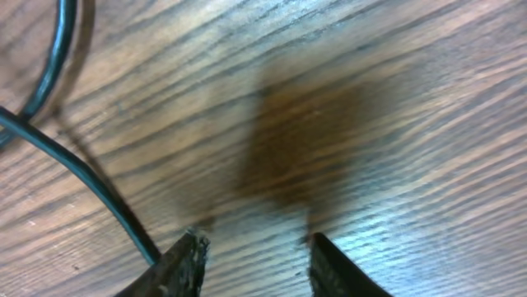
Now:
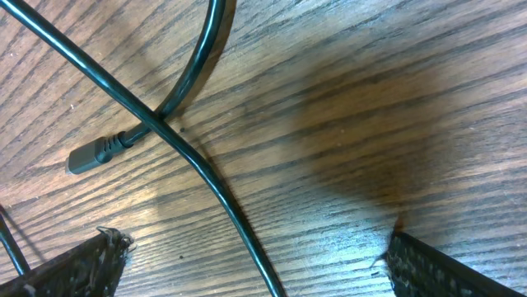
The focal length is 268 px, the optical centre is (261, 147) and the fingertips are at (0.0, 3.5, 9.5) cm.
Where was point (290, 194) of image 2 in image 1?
[172, 188]
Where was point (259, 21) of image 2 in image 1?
[120, 21]
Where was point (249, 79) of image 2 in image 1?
[119, 78]
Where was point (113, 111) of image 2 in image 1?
out of view
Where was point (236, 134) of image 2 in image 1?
[114, 132]
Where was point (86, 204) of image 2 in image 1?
out of view
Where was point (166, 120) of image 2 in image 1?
[32, 122]
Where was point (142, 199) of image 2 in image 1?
[26, 210]
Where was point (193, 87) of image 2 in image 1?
[56, 87]
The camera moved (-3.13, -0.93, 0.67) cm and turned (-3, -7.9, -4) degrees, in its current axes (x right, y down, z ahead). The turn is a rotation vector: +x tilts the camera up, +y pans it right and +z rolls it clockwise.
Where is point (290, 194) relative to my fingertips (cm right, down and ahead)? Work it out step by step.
In image 1: (172, 188)
Lens distortion: small
Corrected for the turn = (172, 188) rotated by (3, 7.9, 4) degrees = (210, 168)
Disparity in x = 210 - 290 = -80 px
Pixels from centre = 210 - 261 = -51 px
Depth = (focal length * move right - pixels from centre * move ahead) / disparity = (268 * (-3.13) - (-51) * 0.67) / (-80) = (-838.84 - (-34.17)) / (-80) = -804.67 / (-80) = 10.1 cm
Right of the camera = (x - centre x) * depth / focal length = (290 - 261) * 10.1 / 268 = 1.1 cm
Down from the camera = (y - centre y) * depth / focal length = (194 - 147) * 10.1 / 268 = 1.8 cm
Offset = (right, down, depth) - fingertips = (1.1, 1.8, 10.1) - (0.0, 3.5, 9.5) = (1.1, -1.7, 0.6) cm
Would closing now pinch that exact spot? maybe
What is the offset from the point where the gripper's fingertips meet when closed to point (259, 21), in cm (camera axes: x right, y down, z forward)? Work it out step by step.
In image 1: (120, 21)
Lens distortion: small
Corrected for the turn = (120, 21) rotated by (3, 7.9, 4) degrees = (170, 3)
Disparity in x = 170 - 259 = -89 px
Pixels from centre = 170 - 261 = -91 px
Depth = (focal length * move right - pixels from centre * move ahead) / disparity = (268 * (-3.13) - (-91) * 0.67) / (-89) = (-838.84 - (-60.97)) / (-89) = -777.87 / (-89) = 8.7 cm
Right of the camera = (x - centre x) * depth / focal length = (259 - 261) * 8.7 / 268 = -0.1 cm
Down from the camera = (y - centre y) * depth / focal length = (21 - 147) * 8.7 / 268 = -4.1 cm
Offset = (right, down, depth) - fingertips = (-0.1, -4.1, 8.7) - (0.0, 3.5, 9.5) = (-0.1, -7.6, -0.8) cm
Would closing now pinch that exact spot? no
